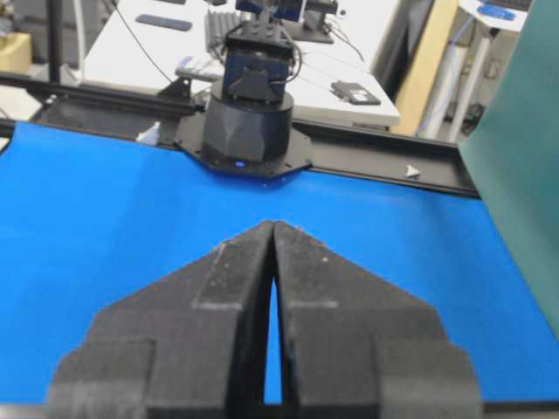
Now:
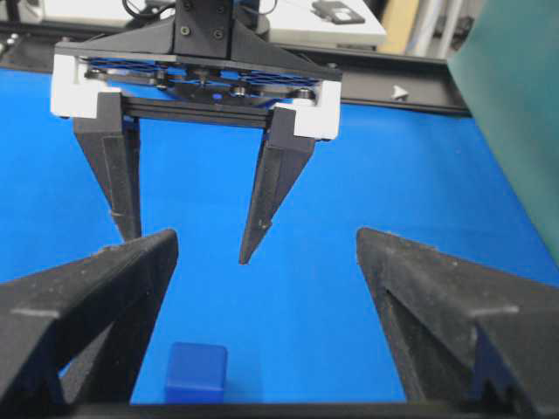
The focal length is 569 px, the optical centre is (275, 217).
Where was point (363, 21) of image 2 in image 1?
[379, 103]
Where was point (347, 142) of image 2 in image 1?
[360, 215]
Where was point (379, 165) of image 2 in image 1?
[390, 239]
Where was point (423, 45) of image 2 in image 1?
[434, 128]
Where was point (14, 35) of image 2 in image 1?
[53, 95]
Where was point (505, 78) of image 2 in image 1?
[513, 164]
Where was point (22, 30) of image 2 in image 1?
[60, 92]
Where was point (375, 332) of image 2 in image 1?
hidden
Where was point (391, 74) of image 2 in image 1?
[405, 154]
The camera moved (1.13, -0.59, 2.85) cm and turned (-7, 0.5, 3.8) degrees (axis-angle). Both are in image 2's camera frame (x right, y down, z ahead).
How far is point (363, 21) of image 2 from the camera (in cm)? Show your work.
Match in image 1: (379, 103)
Lens distortion: small
Without the rotation = (379, 103) rotated by (7, -0.5, -3.8) degrees = (367, 22)
Shift in x = 367 - 363 = 4 px, too small to triangulate
Estimated depth ≈ 115.2 cm
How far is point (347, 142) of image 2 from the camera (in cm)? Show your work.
Match in image 1: (360, 215)
Lens distortion: small
Without the rotation = (360, 215) rotated by (7, -0.5, -3.8) degrees = (353, 140)
Shift in x = 353 - 347 = 6 px, too small to triangulate
Estimated depth ≈ 70.9 cm
